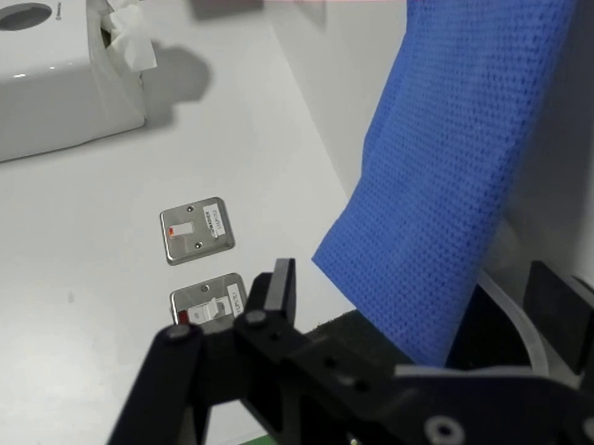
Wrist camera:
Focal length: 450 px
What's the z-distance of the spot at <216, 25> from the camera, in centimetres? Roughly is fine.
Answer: Its depth is about 83 cm.
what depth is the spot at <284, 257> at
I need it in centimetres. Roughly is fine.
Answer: It's 56 cm away.
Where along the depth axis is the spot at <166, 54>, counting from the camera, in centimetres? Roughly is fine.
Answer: It's roughly 80 cm from the lens.
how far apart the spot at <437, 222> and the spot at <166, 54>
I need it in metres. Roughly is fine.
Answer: Around 0.72 m.
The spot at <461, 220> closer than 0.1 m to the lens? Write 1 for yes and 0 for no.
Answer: 0
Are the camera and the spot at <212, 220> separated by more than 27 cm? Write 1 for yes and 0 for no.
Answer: 1
